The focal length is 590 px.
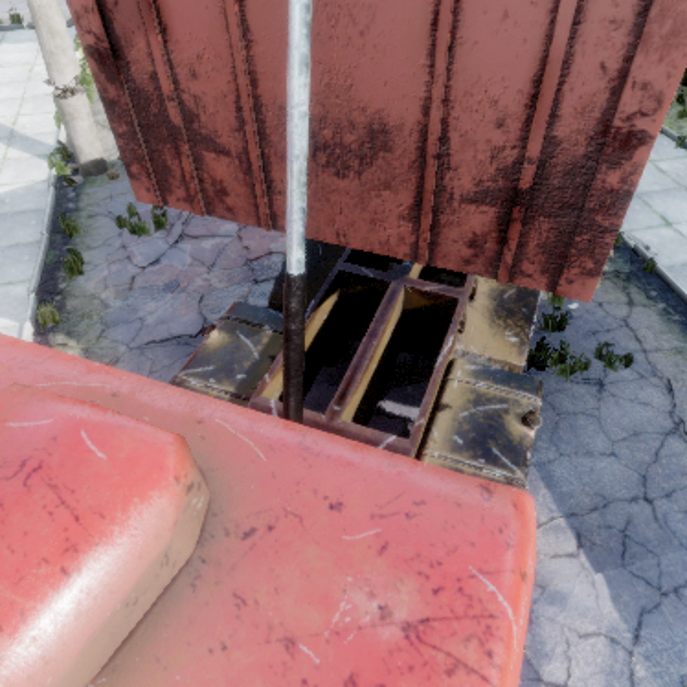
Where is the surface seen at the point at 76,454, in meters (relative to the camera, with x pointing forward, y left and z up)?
(1.65, 0.74, -0.31)

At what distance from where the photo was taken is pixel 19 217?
9.85 metres

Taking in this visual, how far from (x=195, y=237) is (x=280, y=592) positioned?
837 cm

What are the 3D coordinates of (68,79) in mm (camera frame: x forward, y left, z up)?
(9755, 4499, 4317)

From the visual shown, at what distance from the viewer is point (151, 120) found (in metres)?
3.62

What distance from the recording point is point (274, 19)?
2.88 meters

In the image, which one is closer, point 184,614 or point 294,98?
point 184,614

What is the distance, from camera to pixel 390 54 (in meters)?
2.80

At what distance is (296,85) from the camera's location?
101 inches

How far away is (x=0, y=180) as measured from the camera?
10710 millimetres

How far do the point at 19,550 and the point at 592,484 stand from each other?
597 centimetres

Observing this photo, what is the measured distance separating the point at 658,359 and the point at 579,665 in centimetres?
417

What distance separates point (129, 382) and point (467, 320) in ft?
14.1

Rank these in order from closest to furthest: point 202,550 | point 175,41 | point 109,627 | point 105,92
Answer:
point 109,627
point 202,550
point 175,41
point 105,92

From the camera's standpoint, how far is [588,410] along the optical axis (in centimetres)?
693

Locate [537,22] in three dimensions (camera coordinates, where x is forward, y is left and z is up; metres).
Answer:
(2.48, -0.82, 1.35)

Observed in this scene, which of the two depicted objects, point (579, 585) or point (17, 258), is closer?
point (579, 585)

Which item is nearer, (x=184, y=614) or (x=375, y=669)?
(x=375, y=669)

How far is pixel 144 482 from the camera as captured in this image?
1.61 meters

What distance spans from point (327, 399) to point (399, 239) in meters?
3.67

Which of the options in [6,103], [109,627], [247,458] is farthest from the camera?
[6,103]

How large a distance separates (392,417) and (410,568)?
5184 mm

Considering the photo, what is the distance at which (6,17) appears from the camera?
17404 mm
